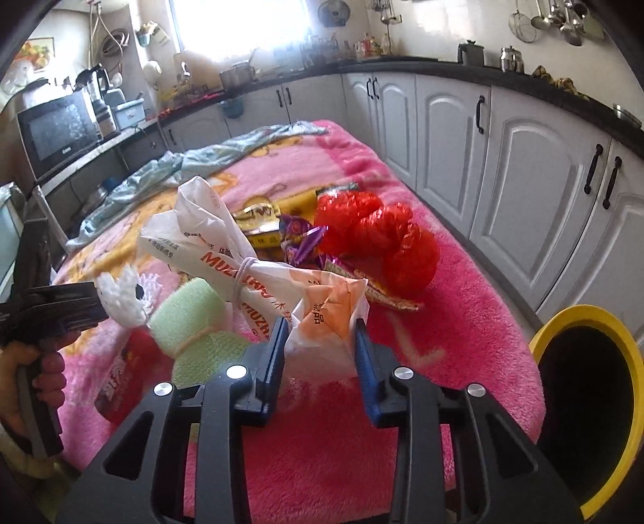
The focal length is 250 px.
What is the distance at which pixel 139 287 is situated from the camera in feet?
0.668

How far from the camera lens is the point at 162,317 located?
0.544 ft

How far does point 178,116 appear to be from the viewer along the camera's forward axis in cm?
121.8

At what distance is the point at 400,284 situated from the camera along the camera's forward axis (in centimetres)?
17.8

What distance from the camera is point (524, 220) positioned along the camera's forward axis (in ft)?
1.760

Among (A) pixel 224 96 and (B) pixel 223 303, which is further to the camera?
(A) pixel 224 96

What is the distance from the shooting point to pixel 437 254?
0.171 meters

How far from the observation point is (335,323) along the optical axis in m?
0.112

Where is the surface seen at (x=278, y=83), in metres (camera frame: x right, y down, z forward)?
(-0.270, -1.186, 1.282)

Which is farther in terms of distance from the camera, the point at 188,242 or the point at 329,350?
the point at 188,242

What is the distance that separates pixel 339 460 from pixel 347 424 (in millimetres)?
24

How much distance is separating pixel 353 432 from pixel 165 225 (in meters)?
0.185

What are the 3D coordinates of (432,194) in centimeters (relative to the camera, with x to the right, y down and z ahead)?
(51.4, -31.9, 101.6)

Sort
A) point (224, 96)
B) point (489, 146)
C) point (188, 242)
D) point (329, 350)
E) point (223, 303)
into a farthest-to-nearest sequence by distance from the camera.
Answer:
point (224, 96), point (489, 146), point (223, 303), point (188, 242), point (329, 350)

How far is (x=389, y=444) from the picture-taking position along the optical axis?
11.2 centimetres

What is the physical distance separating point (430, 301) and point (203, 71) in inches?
87.10

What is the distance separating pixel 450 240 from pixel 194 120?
169.4cm
